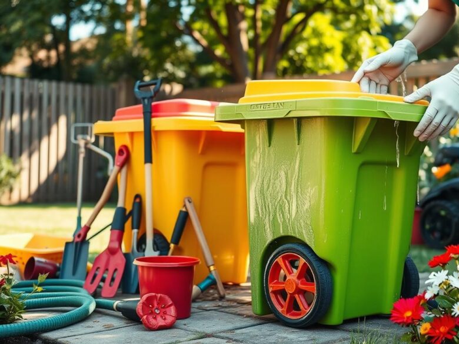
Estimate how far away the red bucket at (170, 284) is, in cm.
251.8
